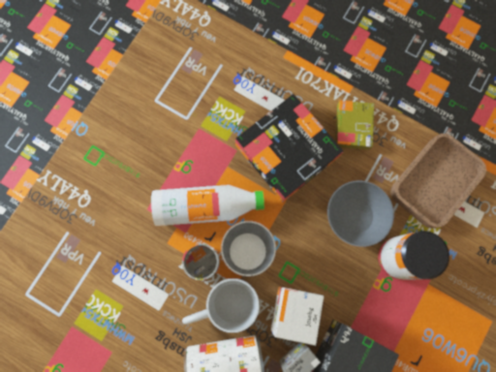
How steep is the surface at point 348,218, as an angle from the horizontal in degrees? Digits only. 0
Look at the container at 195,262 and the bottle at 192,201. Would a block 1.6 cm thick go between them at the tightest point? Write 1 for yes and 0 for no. 1
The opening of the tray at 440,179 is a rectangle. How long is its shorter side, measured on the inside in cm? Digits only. 8.9
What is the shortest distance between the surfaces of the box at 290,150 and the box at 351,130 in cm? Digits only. 0.7
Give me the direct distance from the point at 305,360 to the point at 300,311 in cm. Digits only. 6.8
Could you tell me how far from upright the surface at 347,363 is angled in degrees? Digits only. 90
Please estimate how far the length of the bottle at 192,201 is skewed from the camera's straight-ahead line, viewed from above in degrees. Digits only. 82
